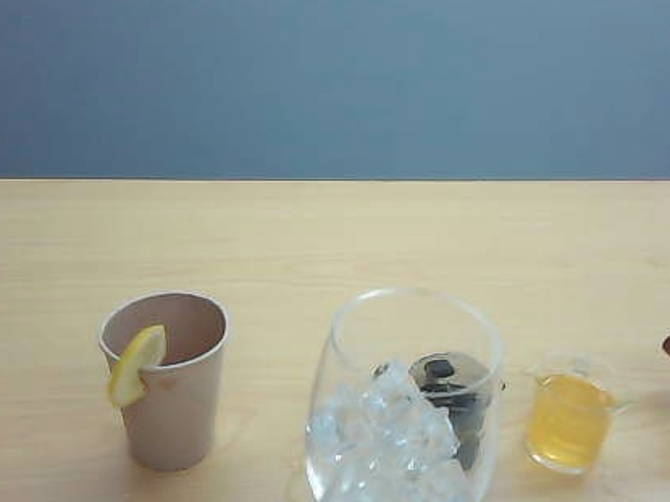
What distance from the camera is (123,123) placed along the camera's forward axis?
1818 millimetres

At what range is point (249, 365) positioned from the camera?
0.556 metres

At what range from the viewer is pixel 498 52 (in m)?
1.882

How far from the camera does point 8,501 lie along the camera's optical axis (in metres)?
0.437

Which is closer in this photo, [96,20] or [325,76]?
[96,20]

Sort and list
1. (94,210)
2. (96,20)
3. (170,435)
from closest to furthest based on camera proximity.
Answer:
(170,435) → (94,210) → (96,20)

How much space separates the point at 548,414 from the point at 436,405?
22.5 centimetres

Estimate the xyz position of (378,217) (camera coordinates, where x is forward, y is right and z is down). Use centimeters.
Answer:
(77.9, 4.7, -3.6)

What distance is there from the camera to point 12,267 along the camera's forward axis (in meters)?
0.648

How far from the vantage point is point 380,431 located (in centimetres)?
27.0

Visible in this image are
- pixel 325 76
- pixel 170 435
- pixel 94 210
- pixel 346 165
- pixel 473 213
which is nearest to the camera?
pixel 170 435

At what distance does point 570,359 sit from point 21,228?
1.681ft

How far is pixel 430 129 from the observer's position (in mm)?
1956

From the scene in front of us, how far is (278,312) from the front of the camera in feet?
2.024

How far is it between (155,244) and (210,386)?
289 millimetres

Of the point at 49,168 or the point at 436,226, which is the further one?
the point at 49,168

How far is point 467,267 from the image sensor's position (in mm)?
706

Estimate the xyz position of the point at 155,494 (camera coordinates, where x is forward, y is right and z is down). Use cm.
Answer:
(44.7, -10.9, 14.8)

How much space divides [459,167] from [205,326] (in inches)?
64.80

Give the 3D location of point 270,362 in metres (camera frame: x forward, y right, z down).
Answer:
(0.562, -0.049, 0.086)

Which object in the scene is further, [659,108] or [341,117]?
[659,108]

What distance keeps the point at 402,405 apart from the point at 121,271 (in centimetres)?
43.9

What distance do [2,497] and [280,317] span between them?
247 mm
